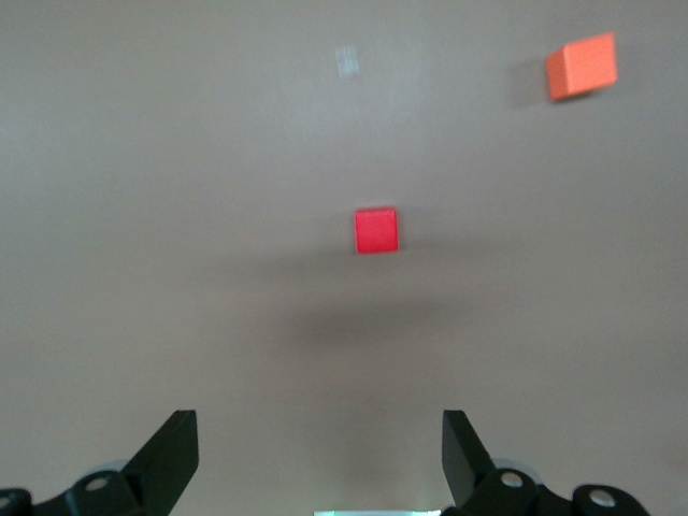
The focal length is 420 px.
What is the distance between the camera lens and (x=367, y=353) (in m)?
0.570

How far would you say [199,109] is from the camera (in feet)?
1.654

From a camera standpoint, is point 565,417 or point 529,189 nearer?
point 529,189

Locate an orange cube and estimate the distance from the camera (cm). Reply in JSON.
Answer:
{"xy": [581, 67], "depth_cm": 43.5}

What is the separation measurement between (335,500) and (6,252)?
587mm

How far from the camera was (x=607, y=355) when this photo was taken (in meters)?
0.554

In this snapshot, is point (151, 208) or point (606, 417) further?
point (606, 417)

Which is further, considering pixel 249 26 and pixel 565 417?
pixel 565 417

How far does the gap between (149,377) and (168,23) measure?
0.466 metres

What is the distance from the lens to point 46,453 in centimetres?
63.6

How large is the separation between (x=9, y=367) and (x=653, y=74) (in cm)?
92.8

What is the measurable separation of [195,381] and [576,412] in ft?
1.769

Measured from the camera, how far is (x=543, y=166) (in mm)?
501

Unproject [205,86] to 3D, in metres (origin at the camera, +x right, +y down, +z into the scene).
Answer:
(-0.170, -0.212, 0.497)

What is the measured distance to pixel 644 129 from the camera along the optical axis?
1.591 ft

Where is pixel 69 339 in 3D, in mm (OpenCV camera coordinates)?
(-396, 109, 588)

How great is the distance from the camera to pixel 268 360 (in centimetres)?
58.0

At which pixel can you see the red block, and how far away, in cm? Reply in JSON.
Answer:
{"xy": [376, 230], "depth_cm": 48.8}

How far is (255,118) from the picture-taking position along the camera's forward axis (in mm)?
504
